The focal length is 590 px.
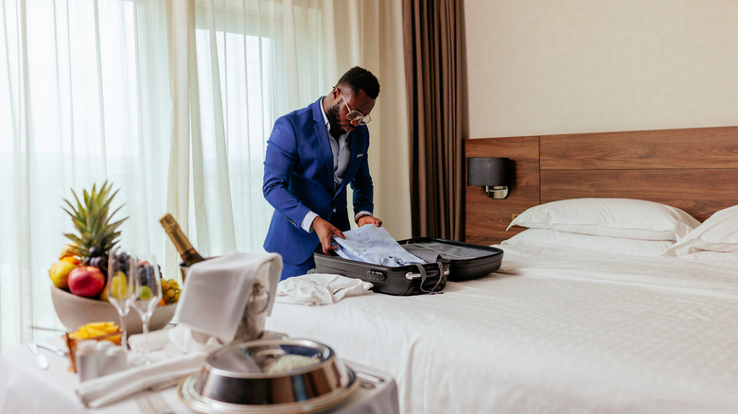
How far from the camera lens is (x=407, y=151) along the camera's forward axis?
407 cm

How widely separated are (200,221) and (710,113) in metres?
2.81

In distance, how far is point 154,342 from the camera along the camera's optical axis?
50.9 inches

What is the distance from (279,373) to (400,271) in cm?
106

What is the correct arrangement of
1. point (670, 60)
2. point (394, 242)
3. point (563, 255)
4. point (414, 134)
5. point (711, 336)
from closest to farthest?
point (711, 336), point (394, 242), point (563, 255), point (670, 60), point (414, 134)

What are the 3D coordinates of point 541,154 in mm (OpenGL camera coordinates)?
(1102, 335, -3795)

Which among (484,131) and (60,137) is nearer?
(60,137)

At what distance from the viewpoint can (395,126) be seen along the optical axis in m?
4.11

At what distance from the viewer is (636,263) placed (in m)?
2.52

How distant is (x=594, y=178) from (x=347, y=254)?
1952 millimetres

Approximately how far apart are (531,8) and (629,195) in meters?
1.44

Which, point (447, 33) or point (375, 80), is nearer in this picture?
point (375, 80)

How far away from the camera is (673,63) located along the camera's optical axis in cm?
332

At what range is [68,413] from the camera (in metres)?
1.04

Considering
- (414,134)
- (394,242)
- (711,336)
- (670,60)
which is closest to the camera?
(711,336)

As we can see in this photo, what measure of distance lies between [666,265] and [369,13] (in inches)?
101

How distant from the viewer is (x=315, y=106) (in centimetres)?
269

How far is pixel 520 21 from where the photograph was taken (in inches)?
158

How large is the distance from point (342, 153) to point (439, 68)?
1.81m

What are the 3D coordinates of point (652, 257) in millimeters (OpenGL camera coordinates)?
(1287, -230, -2701)

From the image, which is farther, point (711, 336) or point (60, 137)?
point (60, 137)

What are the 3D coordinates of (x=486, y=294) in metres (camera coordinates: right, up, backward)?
(0.39, -0.29, -1.98)

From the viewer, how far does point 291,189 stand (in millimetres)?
2674
